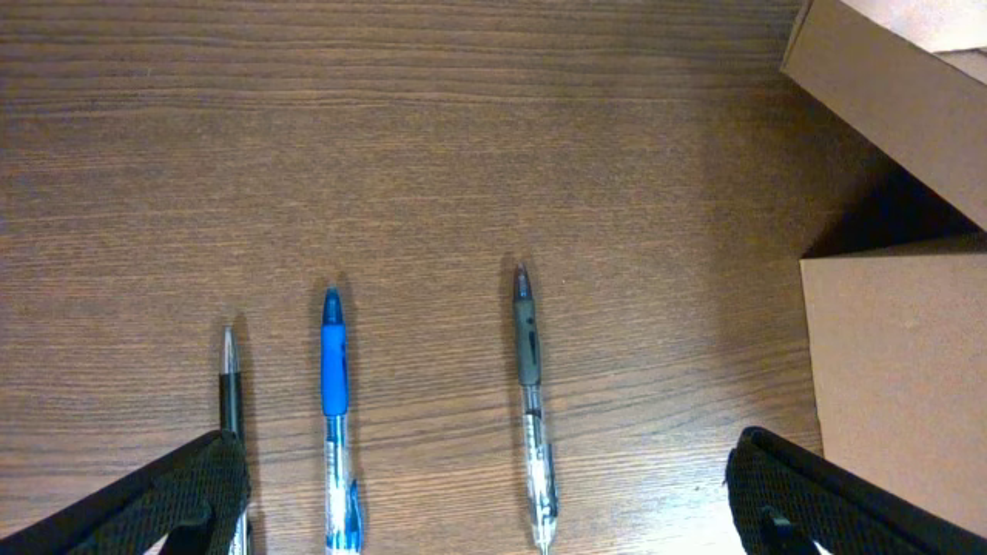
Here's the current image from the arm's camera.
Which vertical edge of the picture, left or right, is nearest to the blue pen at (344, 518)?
left
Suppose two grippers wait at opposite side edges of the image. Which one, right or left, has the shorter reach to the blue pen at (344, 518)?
left
